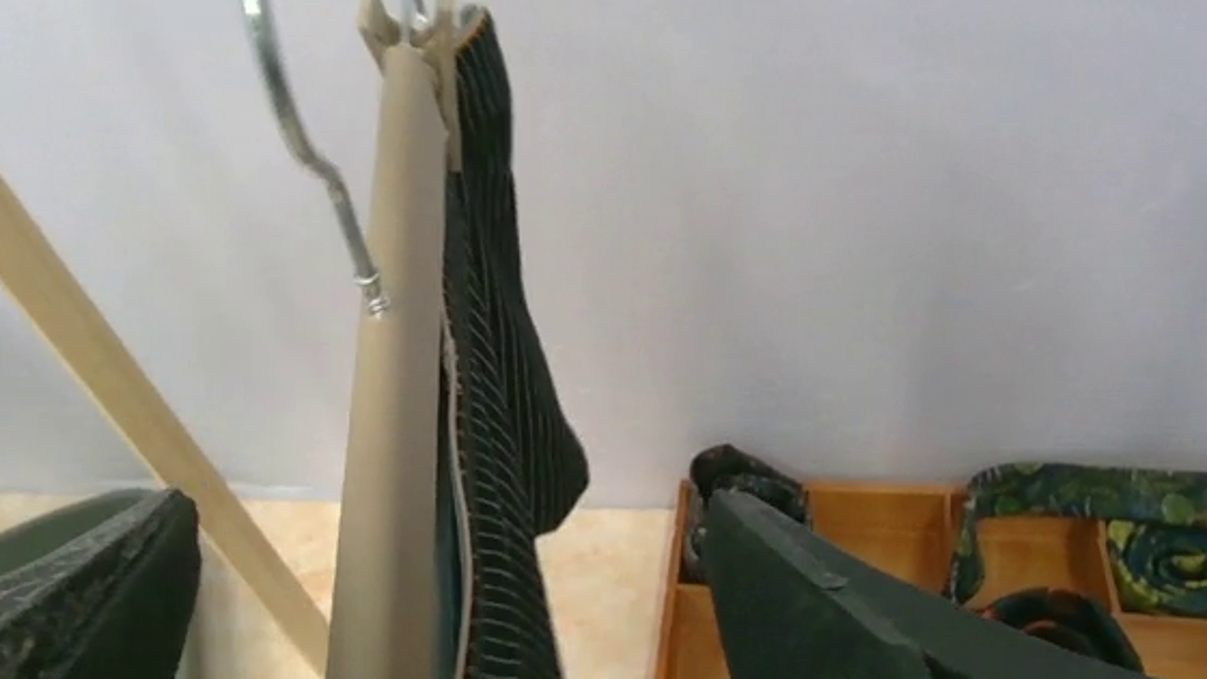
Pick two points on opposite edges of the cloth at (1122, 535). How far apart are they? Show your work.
Real span ≈ 7.9 cm
Endpoints: (1118, 599), (1127, 470)
Apparent span = √((1127 − 1118)² + (599 − 470)²) = 129 px
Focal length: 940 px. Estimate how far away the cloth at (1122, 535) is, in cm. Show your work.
Depth = focal length × real span / apparent span = 940 × 7.9 / 129 = 57.6 cm
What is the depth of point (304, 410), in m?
0.74
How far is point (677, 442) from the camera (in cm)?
65.4
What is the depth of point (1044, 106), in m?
0.43
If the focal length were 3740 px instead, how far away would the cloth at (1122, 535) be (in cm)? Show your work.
Depth = focal length × real span / apparent span = 3740 × 7.9 / 129 = 229.0 cm
